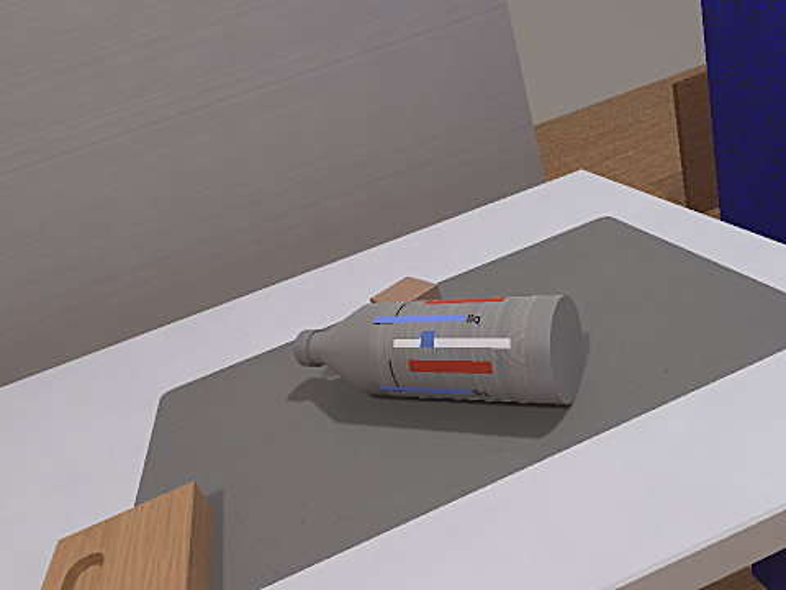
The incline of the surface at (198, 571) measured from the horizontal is 90°.
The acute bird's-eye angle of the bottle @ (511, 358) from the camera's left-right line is 29°.
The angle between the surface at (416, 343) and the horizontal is 49°.
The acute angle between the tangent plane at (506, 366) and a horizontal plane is 73°.
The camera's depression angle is 24°.
